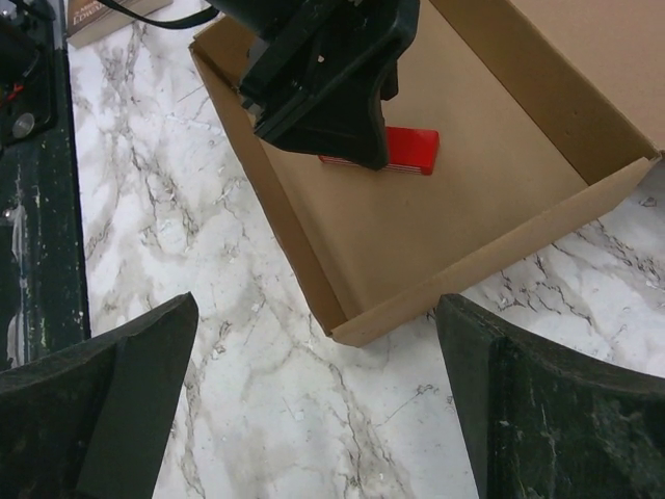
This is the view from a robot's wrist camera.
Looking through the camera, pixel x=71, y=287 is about 36.3 centimeters away.
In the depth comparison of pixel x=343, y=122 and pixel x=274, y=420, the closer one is pixel x=343, y=122.
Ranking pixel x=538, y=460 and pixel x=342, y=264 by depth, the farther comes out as pixel x=342, y=264.
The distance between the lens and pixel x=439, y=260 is 27.2 centimeters.
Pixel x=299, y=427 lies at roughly 27.1 centimeters from the camera.
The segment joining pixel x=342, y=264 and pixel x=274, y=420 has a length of 11.6 centimeters.
